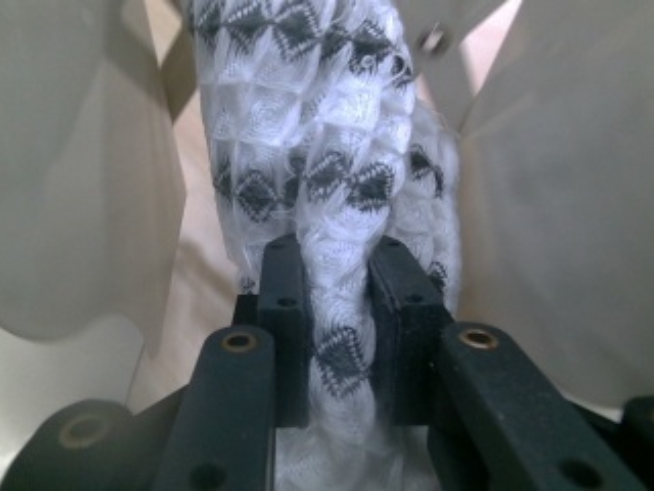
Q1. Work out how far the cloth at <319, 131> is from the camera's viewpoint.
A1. 96 mm

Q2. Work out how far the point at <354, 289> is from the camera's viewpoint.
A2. 88 mm

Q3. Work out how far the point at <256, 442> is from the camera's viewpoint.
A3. 50 mm

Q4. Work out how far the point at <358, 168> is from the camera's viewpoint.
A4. 94 mm

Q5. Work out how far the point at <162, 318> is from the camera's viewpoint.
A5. 175 mm

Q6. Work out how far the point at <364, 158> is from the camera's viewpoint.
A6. 94 mm

